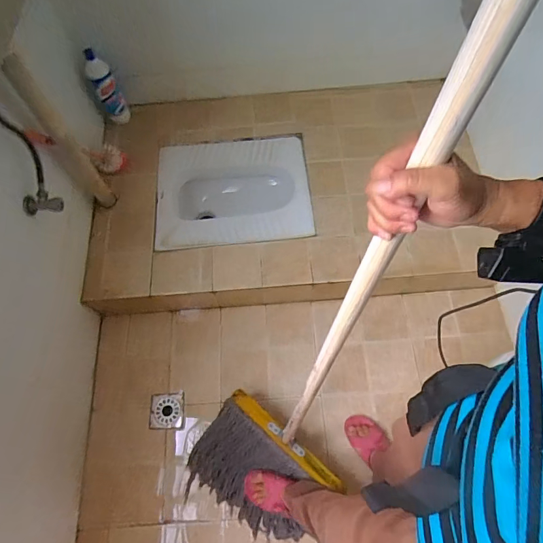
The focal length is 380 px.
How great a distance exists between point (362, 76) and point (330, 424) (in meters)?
1.195

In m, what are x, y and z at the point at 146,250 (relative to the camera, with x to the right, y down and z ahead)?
(-0.390, -0.064, 1.196)

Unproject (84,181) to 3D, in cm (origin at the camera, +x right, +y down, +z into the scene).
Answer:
(-55.7, -26.8, 114.4)

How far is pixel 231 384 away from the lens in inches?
47.90

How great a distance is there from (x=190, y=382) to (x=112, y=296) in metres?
0.353

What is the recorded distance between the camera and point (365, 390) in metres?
1.141

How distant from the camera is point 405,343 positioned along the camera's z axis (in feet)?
3.846

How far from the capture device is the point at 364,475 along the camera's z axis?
1026mm

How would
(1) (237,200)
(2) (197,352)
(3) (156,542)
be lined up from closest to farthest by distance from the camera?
(3) (156,542) → (2) (197,352) → (1) (237,200)

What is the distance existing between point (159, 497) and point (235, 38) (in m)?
1.356

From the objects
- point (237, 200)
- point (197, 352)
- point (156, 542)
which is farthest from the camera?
point (237, 200)

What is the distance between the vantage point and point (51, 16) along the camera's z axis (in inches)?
40.49

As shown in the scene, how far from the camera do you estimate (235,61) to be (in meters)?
1.288

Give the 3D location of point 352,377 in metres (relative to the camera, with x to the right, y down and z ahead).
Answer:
(0.243, 0.316, 1.148)

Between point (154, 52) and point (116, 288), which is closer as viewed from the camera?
point (116, 288)

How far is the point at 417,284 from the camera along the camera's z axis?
1.215 m

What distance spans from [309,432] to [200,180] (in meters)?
0.900

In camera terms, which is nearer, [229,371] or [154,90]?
[229,371]

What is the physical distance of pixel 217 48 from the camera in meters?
1.226

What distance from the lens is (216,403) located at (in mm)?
1175

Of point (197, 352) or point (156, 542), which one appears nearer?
point (156, 542)

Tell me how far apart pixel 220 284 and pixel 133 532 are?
0.703 m

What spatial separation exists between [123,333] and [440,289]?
3.332 ft
